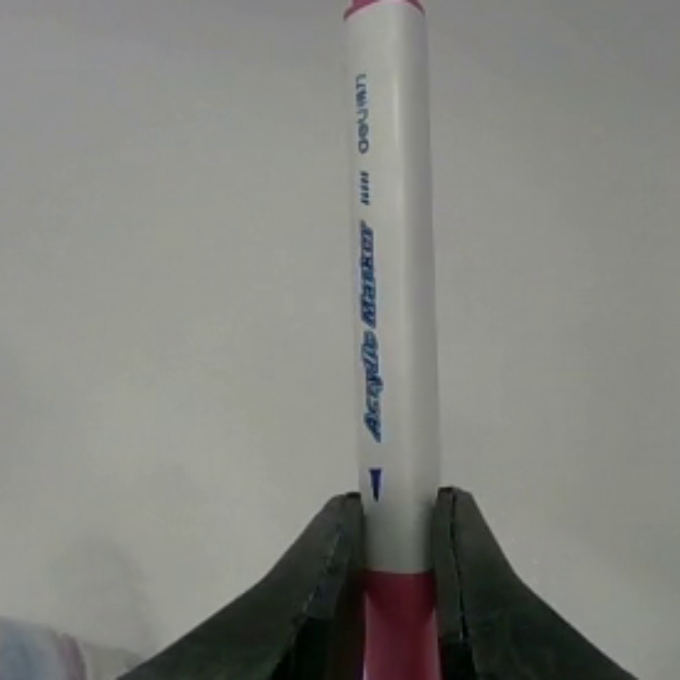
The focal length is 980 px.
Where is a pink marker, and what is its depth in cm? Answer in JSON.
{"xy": [386, 25], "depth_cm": 14.9}
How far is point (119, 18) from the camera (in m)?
0.446
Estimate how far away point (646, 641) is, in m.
0.275
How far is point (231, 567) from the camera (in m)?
0.326
